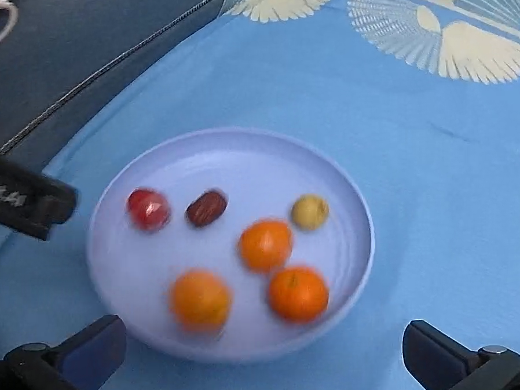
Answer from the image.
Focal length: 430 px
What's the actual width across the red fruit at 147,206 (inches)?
Approximately 1.2 inches
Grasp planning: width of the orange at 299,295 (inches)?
Approximately 1.5 inches
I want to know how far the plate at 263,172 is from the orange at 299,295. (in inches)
Approximately 5.0 inches
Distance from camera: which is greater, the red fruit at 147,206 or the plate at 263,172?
The plate
